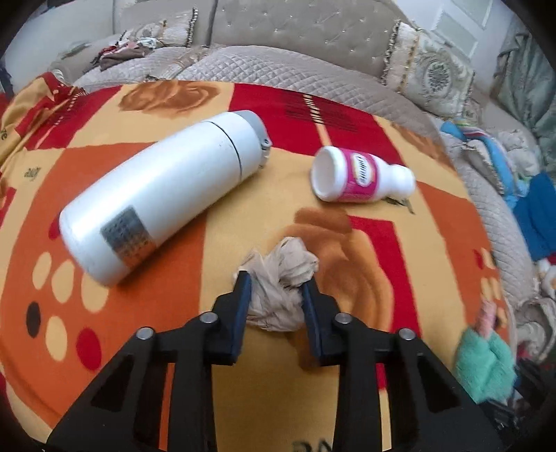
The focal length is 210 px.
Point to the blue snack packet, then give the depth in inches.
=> I don't see the blue snack packet anywhere in the frame.
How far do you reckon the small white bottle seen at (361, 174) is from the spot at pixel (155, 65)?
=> 42.8 inches
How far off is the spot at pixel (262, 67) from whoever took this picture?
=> 28.0 inches
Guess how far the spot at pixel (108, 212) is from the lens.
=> 3.6 inches
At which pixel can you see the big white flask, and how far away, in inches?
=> (163, 195), 4.5 inches
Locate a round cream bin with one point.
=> I'd need a view that shows the round cream bin, and this one doesn't.
